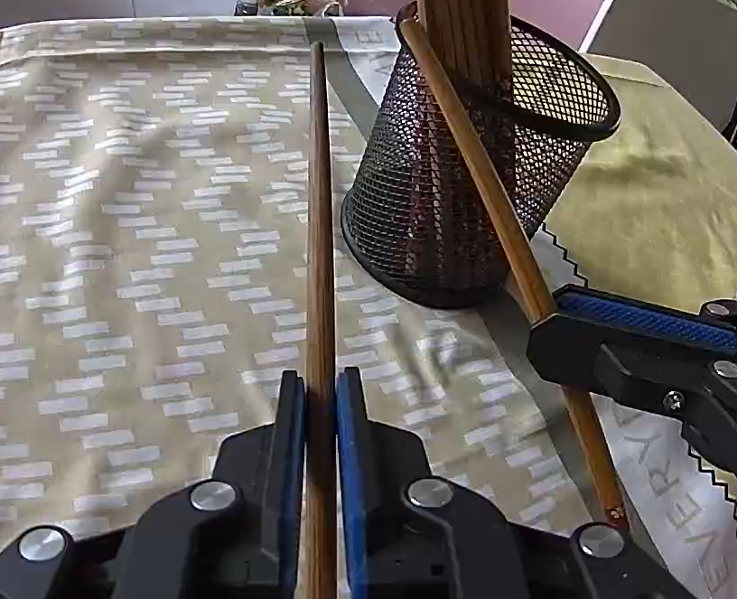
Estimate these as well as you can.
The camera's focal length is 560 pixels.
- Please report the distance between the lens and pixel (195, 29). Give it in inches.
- about 11.6 in
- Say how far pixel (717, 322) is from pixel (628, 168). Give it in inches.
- about 10.6 in
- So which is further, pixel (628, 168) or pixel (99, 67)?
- pixel (628, 168)
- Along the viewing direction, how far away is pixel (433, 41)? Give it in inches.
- about 7.4 in
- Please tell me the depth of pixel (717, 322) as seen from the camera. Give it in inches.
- about 4.9 in
